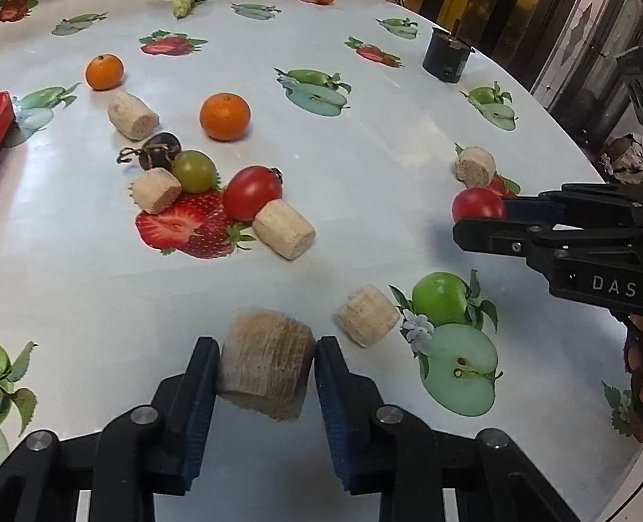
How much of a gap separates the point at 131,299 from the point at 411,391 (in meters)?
0.150

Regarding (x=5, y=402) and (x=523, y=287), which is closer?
(x=5, y=402)

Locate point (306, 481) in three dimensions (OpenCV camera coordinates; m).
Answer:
(-0.003, 0.096, 0.135)

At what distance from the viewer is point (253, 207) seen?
190 mm

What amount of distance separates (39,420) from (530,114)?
0.575 metres

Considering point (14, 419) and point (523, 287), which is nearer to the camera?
point (14, 419)

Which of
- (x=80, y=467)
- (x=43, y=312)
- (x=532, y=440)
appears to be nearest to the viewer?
(x=80, y=467)

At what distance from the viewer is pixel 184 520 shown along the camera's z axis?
11.1 cm

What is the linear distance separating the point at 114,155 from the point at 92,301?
0.114m

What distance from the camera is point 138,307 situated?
0.158m

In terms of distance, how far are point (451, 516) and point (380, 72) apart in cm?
43.3

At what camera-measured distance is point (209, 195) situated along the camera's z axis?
0.210m

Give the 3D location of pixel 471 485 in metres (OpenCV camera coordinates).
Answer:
(0.037, 0.051, 0.067)

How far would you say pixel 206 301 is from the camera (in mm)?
171

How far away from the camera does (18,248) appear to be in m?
0.151

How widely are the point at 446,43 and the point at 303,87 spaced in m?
0.238

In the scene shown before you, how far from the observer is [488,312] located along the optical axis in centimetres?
21.8

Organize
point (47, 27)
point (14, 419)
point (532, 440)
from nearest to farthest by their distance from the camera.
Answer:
1. point (14, 419)
2. point (532, 440)
3. point (47, 27)

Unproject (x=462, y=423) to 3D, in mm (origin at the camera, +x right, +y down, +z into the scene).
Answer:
(79, 86, 170)

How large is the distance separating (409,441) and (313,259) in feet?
0.459

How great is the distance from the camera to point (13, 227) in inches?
6.15

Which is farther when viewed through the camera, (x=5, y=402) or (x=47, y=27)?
(x=47, y=27)

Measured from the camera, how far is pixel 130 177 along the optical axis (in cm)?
20.2
